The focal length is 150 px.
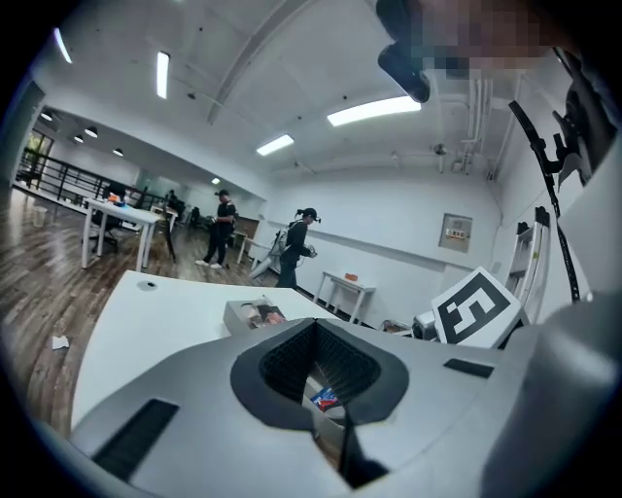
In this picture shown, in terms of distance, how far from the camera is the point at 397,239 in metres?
2.23

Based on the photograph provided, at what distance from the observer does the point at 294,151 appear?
332.3 centimetres

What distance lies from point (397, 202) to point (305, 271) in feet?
7.74

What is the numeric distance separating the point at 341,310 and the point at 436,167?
3161 mm

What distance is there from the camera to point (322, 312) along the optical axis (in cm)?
65.9

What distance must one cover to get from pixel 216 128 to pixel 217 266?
11.772 feet

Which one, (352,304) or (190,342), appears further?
(352,304)

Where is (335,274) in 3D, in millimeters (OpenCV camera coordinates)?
(357, 451, 2300)

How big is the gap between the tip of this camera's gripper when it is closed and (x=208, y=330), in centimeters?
34.5

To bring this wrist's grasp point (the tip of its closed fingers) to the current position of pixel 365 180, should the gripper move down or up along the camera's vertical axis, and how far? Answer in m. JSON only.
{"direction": "up", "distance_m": 1.408}

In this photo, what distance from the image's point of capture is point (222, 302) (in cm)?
43.2

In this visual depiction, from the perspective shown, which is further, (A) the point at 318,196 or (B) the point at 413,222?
(A) the point at 318,196

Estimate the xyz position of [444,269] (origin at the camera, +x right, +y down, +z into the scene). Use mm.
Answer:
(1939, 347, 1735)

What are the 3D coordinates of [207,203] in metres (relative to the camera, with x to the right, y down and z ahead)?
(-4.166, -1.684, 4.948)

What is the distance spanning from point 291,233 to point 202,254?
2757 millimetres

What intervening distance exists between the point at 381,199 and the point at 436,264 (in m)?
1.45

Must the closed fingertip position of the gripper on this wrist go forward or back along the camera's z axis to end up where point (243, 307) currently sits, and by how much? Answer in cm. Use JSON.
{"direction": "forward", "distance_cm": 23.5}

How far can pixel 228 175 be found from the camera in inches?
139.70

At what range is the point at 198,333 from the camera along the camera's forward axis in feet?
0.84

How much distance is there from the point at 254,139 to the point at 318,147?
5.919 ft

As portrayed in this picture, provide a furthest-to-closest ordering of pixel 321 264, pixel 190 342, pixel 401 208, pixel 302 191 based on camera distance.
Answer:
pixel 302 191 → pixel 321 264 → pixel 401 208 → pixel 190 342

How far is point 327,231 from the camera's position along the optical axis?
123.27 inches

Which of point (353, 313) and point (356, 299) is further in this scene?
point (356, 299)

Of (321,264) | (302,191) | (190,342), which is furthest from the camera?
(302,191)

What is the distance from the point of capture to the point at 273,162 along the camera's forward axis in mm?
4140

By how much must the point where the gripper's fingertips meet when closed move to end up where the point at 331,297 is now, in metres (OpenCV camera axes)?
(0.364, 0.965, 2.738)

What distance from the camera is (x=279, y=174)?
4.57 meters
